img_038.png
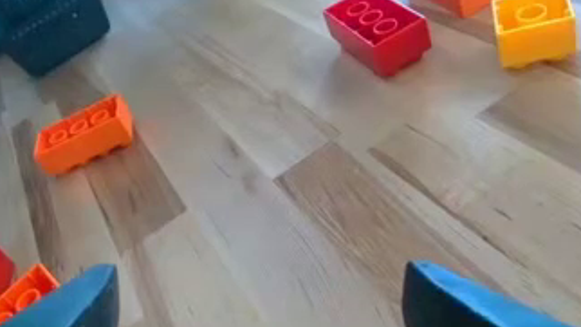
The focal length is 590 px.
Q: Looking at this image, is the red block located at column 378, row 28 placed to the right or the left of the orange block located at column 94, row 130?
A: right
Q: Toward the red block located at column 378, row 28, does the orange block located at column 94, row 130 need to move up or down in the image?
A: up
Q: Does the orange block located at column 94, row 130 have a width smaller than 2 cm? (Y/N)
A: N
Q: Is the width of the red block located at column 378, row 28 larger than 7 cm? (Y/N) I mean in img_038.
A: N
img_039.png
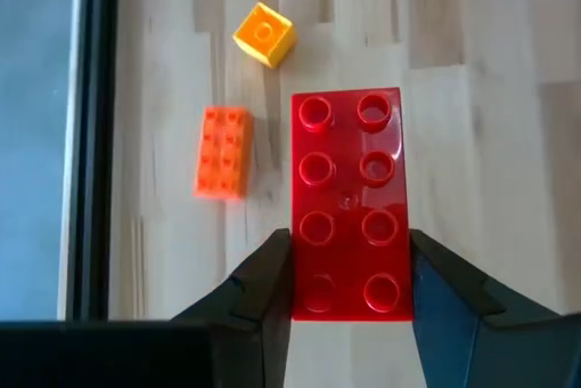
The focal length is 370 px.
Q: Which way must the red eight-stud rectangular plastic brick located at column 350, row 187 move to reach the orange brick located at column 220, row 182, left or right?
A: left
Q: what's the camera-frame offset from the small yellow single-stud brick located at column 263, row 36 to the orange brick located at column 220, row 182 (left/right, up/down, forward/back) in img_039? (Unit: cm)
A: 2.8 cm left; 10.5 cm down; 1.0 cm back
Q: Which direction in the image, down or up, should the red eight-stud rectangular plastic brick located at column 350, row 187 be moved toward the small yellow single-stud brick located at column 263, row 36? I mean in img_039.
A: up
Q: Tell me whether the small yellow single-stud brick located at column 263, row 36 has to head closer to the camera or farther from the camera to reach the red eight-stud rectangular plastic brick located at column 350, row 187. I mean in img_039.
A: closer
